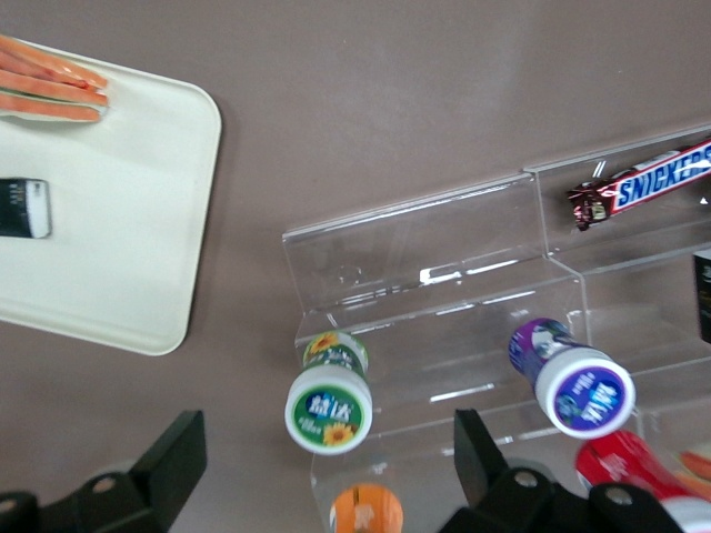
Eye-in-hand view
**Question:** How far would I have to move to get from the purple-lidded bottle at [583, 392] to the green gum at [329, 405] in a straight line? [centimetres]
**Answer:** 16 centimetres

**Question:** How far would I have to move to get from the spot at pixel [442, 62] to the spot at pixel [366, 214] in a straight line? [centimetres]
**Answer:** 15 centimetres

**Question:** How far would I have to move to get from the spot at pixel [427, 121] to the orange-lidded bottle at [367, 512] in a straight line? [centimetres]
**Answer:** 32 centimetres

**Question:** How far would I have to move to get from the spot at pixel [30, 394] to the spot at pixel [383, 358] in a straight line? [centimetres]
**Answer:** 38 centimetres

